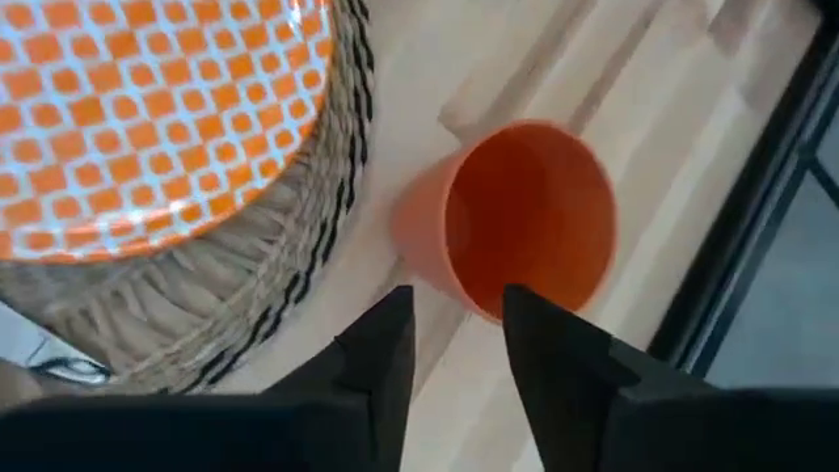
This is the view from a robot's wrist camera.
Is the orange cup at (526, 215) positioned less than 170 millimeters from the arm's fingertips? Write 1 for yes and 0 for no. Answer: 1
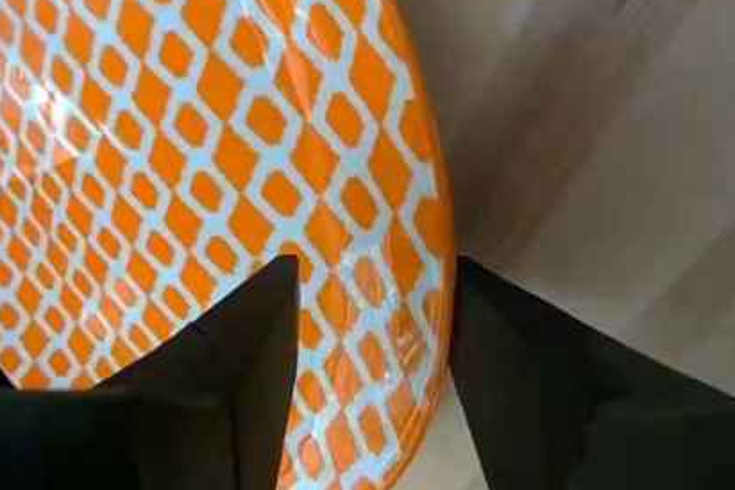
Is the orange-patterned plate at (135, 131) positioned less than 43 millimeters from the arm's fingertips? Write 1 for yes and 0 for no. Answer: 0
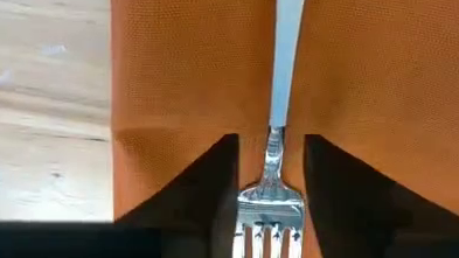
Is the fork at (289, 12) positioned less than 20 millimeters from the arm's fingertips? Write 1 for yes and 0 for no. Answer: 0
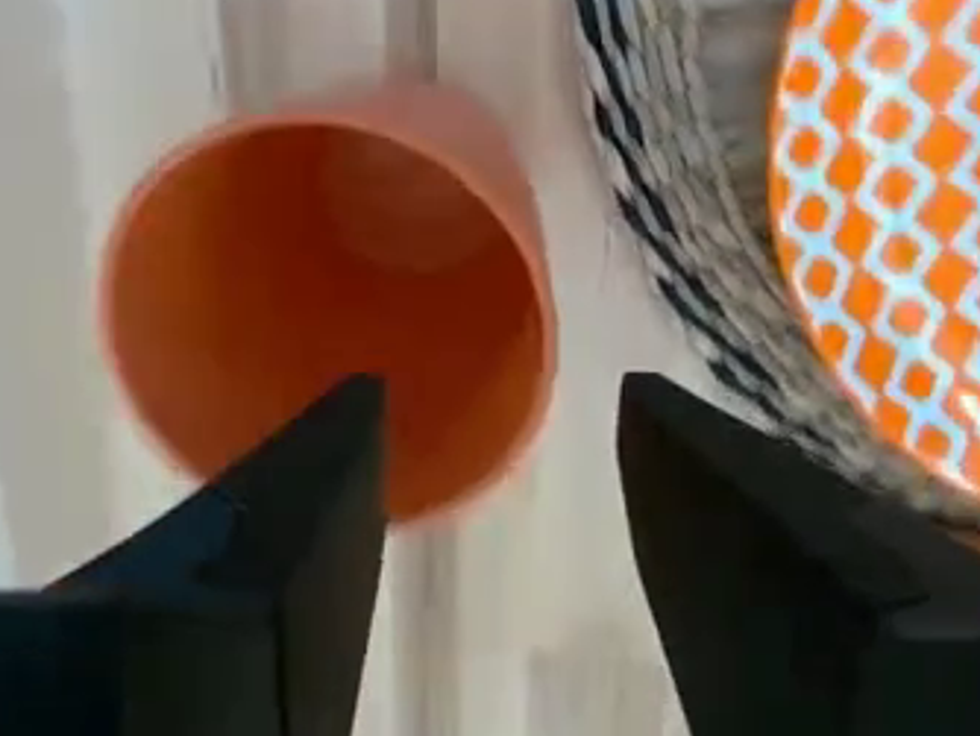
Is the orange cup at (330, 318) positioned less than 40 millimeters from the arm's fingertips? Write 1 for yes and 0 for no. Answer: 0
